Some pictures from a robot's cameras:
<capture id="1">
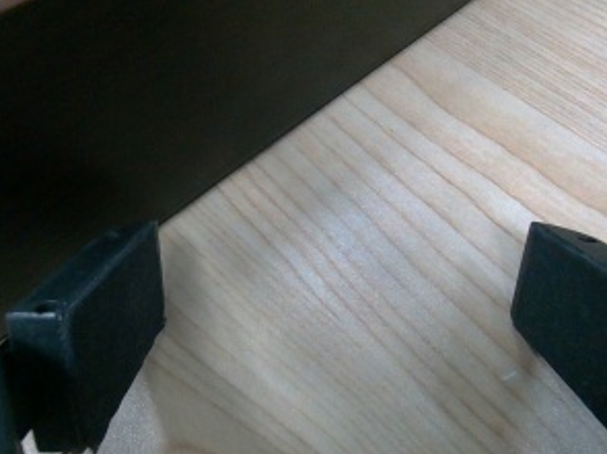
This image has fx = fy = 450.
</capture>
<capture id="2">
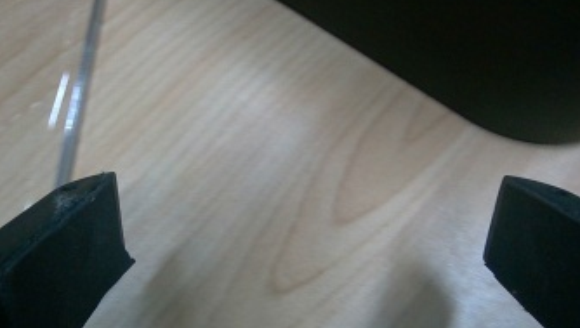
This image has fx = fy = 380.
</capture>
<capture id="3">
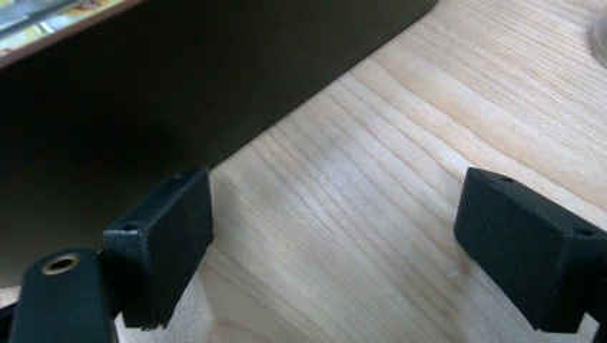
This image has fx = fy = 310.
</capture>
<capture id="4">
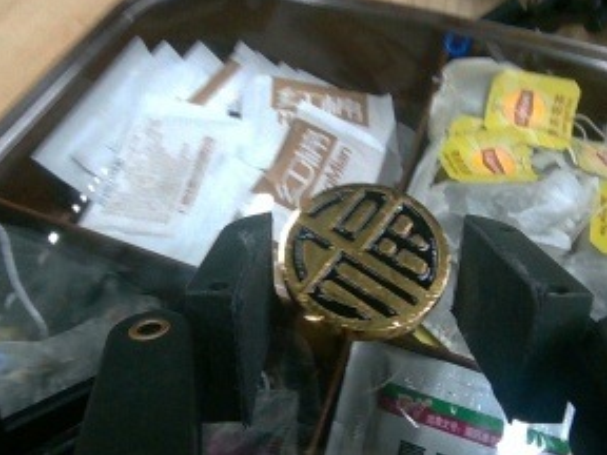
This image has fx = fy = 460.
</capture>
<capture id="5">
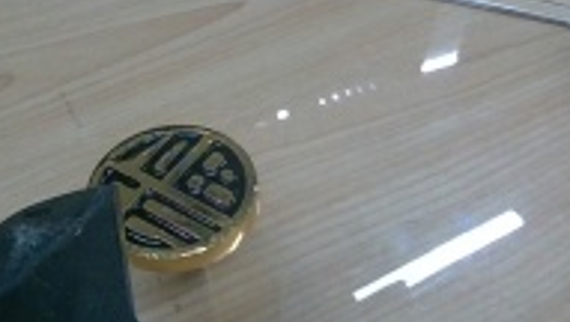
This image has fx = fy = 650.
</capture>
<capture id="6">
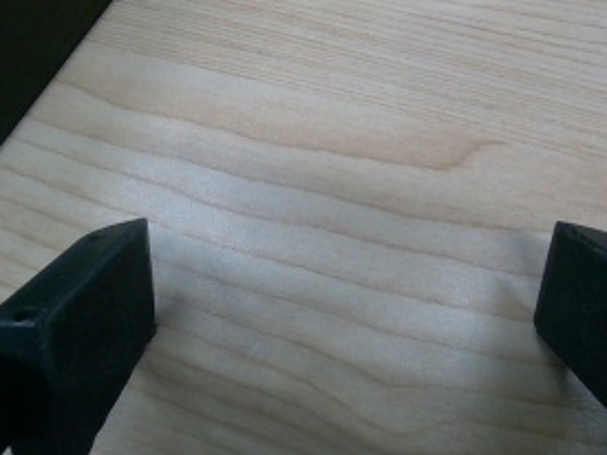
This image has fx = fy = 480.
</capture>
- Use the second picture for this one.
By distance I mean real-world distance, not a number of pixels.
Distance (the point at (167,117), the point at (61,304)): 8.0 centimetres
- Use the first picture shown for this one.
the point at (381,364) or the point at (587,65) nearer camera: The point at (381,364)
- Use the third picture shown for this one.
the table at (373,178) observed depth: 11.0 centimetres
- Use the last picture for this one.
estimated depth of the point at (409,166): 11.9 centimetres
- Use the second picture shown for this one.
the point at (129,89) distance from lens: 13.4 centimetres
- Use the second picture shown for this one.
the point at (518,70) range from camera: 11.0 centimetres
